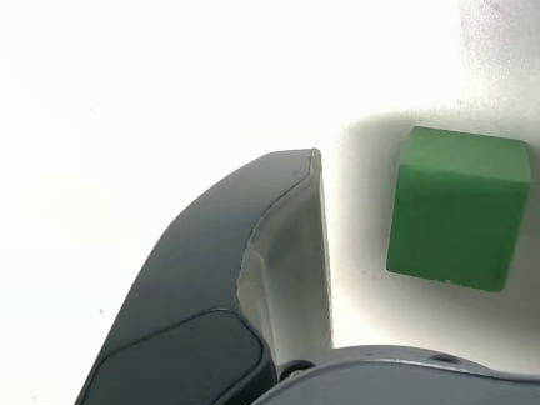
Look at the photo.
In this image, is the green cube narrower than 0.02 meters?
No.
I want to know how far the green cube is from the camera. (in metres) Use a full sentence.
The range from the camera to the green cube is 0.151 meters.
